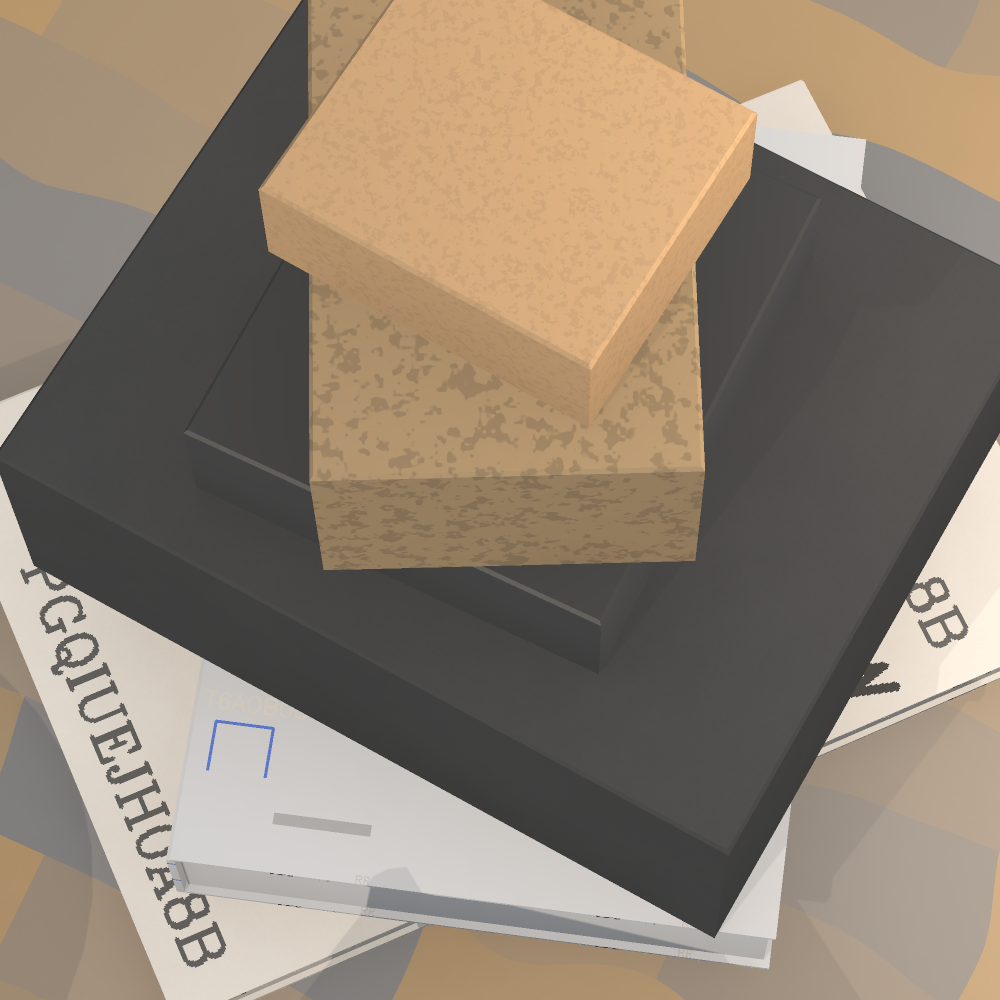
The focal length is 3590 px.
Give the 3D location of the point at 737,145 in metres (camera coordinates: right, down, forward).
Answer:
(0.047, -0.070, 0.706)

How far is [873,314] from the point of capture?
0.81 meters

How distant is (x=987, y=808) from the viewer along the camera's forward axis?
885mm

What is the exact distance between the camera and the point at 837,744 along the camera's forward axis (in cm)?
89.1

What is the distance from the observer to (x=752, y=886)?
838 millimetres

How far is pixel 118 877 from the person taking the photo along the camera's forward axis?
0.87 metres

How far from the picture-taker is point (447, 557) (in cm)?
75.2

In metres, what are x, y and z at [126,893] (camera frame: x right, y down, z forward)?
(-0.090, 0.095, 0.869)

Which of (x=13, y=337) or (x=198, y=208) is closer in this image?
(x=198, y=208)

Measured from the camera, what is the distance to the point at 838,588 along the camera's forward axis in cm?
79.1

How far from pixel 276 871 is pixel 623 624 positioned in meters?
0.11

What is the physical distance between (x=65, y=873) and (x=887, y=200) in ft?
0.91

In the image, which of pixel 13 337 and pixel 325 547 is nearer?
pixel 325 547

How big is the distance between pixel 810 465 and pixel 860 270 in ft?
0.16

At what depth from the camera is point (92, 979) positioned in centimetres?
87.2

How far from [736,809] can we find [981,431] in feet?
0.39

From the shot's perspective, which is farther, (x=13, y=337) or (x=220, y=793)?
(x=13, y=337)
